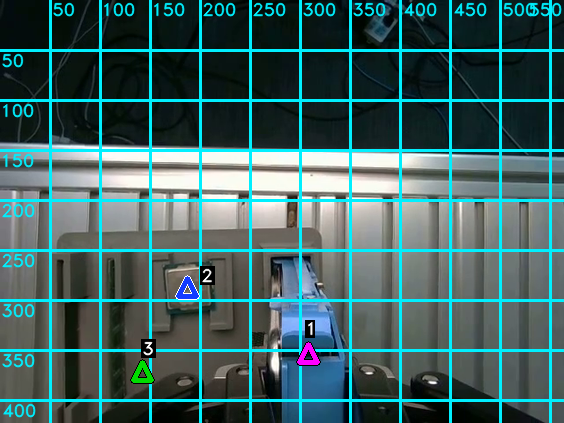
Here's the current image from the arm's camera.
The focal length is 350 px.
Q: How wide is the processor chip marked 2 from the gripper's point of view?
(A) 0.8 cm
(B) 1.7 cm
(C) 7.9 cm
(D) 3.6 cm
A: D
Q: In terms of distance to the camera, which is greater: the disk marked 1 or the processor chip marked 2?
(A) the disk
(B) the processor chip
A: B
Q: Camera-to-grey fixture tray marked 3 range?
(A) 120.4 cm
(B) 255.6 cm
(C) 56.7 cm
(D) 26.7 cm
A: D
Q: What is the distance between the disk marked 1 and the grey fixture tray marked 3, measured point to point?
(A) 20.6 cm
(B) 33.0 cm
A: A
